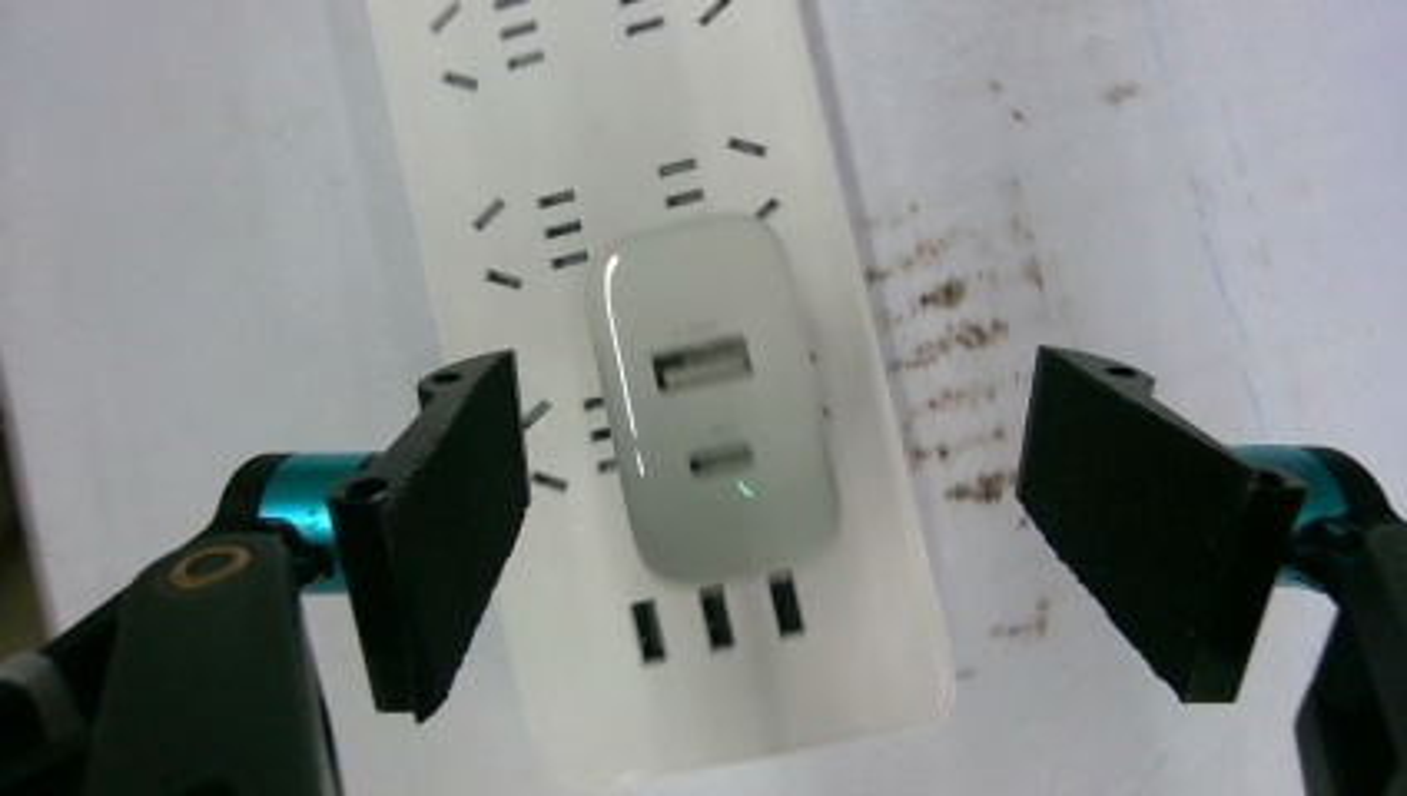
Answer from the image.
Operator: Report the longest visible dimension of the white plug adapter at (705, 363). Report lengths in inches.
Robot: About 2.7 in.
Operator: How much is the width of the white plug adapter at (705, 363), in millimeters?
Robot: About 41 mm.
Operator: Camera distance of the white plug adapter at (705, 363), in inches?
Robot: About 5.6 in.
